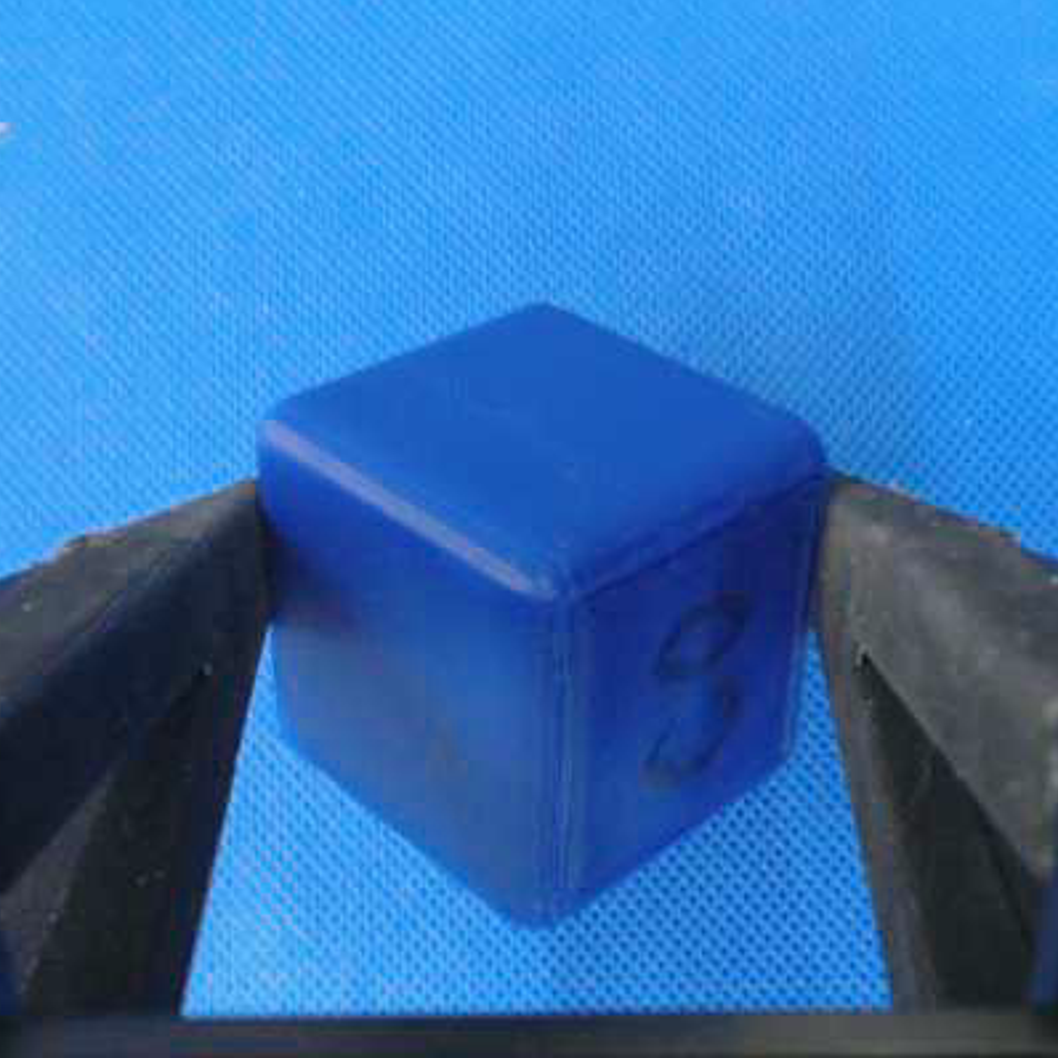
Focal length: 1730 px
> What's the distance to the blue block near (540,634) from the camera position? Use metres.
approx. 0.127 metres
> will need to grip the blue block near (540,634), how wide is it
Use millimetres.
approx. 47 millimetres
